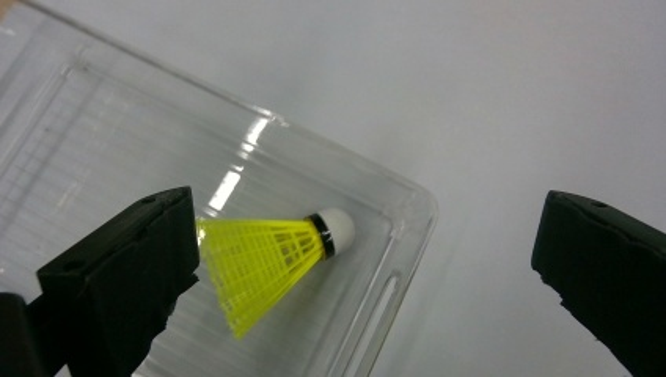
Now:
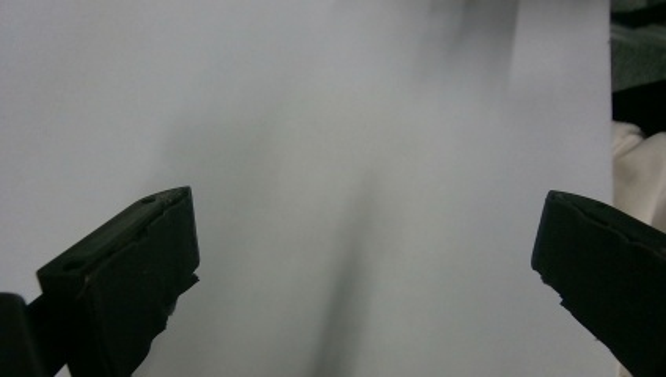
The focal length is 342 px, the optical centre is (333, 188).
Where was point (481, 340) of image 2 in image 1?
[629, 149]
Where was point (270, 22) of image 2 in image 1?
out of view
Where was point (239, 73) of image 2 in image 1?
out of view
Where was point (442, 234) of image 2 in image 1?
[613, 67]
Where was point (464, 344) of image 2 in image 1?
[614, 149]
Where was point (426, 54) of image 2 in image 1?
out of view
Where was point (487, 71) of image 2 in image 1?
out of view
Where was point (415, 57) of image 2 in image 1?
out of view
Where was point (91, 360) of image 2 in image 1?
on the gripper
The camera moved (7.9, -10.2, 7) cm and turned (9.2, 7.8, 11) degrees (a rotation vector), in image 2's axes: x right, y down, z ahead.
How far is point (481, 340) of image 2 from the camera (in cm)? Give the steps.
In image 1: (629, 149)
Lens distortion: small
With the camera's turn undone = (629, 149) rotated by (-9.2, -7.8, -11) degrees = (546, 160)
Parallax in y = 160 - 340 = -180 px
Pixels from centre = 160 - 188 = -28 px
Depth = (focal length * move down - pixels from centre * move ahead) / parallax = (342 * (-10.2) - (-28) * 7) / (-180) = (-3488.4 - (-196)) / (-180) = -3292.4 / (-180) = 18.3 cm
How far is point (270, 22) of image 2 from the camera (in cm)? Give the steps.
In image 1: out of view, so can't triangulate
Estimated depth: about 23.5 cm
